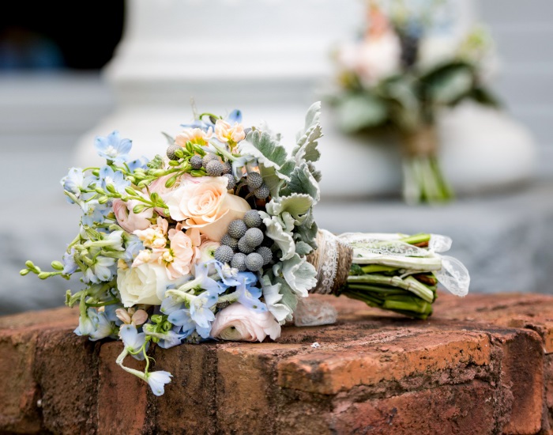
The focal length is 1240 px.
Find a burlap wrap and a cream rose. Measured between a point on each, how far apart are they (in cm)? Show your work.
Burlap wrap: pixel (330, 262), depth: about 95.7 cm
Cream rose: pixel (206, 206), depth: about 88.4 cm
Gap in the image plane: about 10.1 cm
Depth gap = 95.7 - 88.4 = 7.3 cm
Straight-line distance = sqrt(gap in the image plane^2 + depth gap^2) = sqrt(10.1^2 + 7.3^2) = 12.5 cm
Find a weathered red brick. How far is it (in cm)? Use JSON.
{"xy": [382, 360], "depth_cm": 85.6}
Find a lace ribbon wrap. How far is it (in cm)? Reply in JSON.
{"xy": [383, 253], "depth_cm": 98.8}
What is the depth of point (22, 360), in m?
1.014
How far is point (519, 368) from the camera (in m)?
0.944
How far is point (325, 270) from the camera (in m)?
0.956
